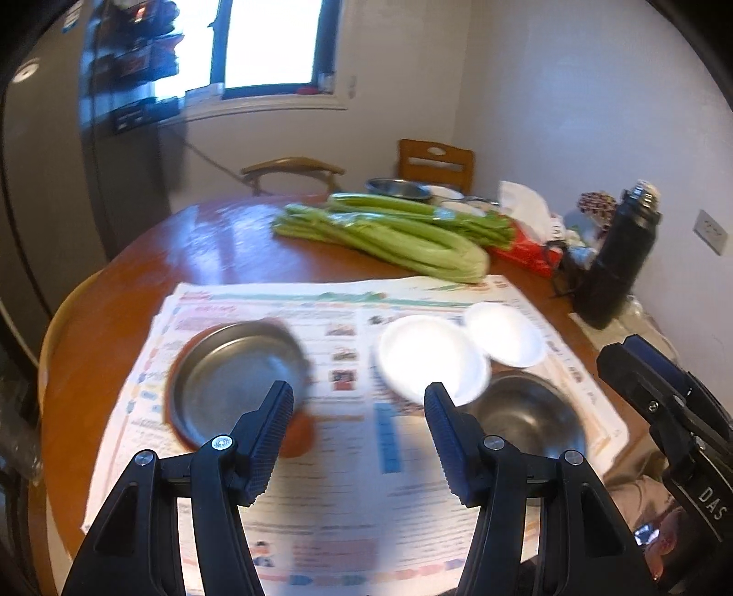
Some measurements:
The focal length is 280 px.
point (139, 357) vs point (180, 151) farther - Point (180, 151).
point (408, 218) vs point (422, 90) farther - Point (422, 90).
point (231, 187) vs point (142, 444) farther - Point (231, 187).
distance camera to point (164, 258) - 0.436m.
